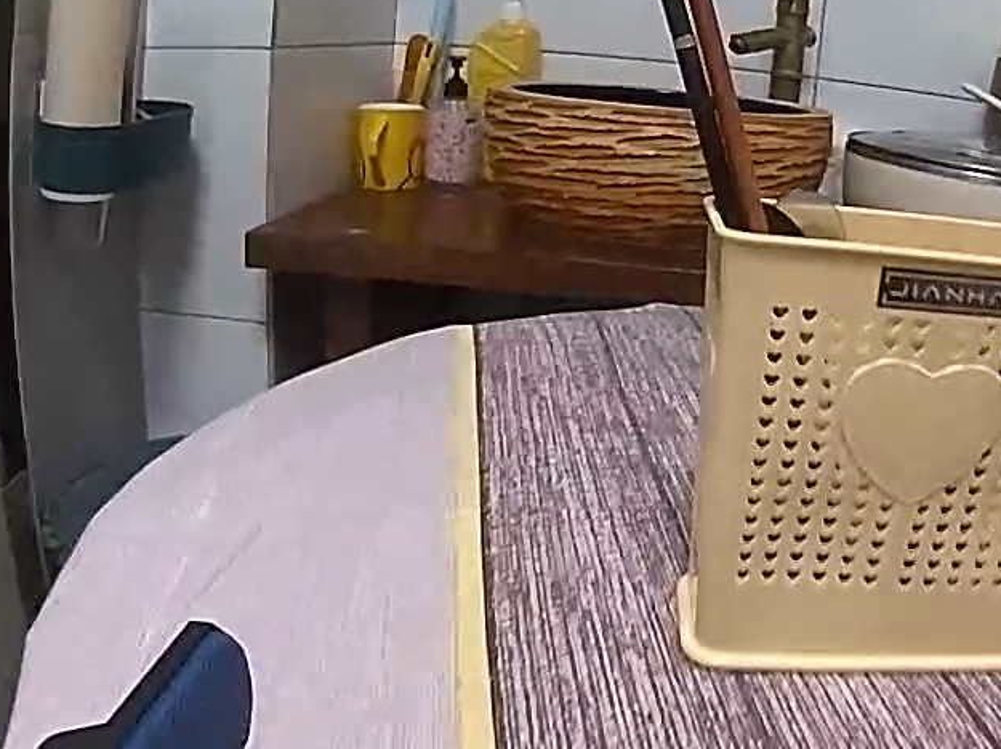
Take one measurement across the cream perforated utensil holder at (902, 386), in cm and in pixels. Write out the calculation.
True size ≈ 16.7 cm
Opposite edges: (889, 669), (928, 216)
Size in the image = sqrt((928 - 889)^2 + (669 - 216)^2) = 455 px
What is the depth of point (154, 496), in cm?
40.0
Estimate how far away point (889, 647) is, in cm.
33.6
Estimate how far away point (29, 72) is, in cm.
72.6
